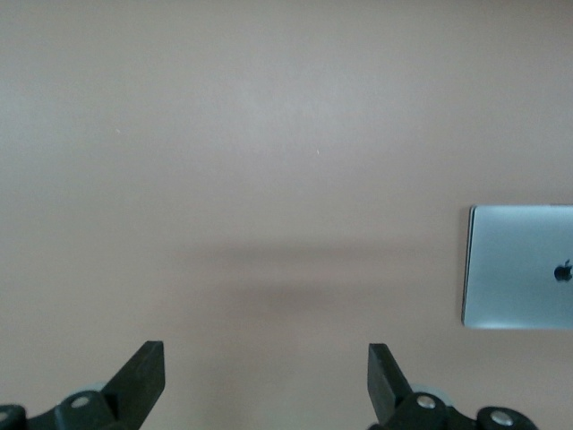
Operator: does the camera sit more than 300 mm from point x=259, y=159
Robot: Yes
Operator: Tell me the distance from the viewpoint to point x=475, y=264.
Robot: 57.1 cm
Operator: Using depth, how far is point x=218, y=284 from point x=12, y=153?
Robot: 40.9 cm
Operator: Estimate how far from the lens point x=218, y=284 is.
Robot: 59.7 cm
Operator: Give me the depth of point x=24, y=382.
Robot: 63.7 cm
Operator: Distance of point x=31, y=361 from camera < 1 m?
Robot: Yes
